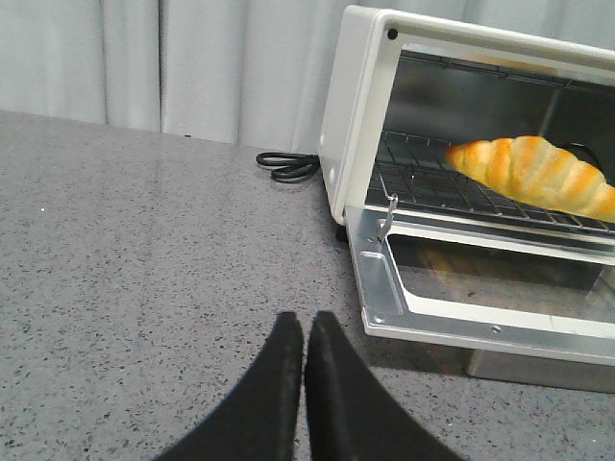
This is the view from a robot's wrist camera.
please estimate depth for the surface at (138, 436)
0.227 m

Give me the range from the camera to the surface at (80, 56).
0.612 m

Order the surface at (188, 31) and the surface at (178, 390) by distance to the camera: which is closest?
the surface at (178, 390)

